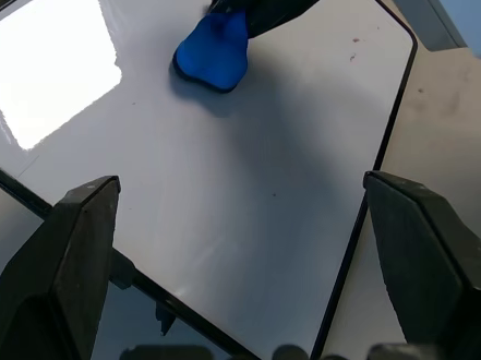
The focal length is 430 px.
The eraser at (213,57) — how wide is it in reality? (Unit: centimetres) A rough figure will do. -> 4
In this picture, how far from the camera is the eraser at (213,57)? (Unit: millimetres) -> 221
